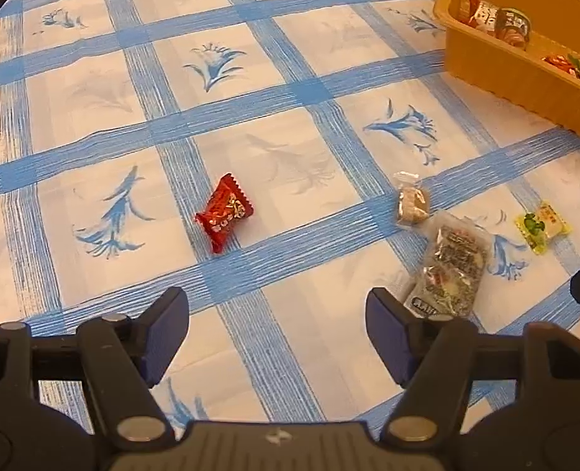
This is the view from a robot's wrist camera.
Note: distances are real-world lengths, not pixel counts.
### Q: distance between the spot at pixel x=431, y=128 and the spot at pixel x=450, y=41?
roughly 8.1 cm

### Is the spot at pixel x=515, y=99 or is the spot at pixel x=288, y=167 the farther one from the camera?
The spot at pixel x=515, y=99 is the more distant one.

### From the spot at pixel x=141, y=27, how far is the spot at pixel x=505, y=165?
Roughly 33.5 cm in a straight line.

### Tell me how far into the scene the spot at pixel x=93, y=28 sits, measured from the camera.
About 36.2 cm from the camera.

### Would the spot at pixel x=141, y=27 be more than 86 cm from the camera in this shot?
no

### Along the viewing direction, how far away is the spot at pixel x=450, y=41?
34.6 cm, roughly.

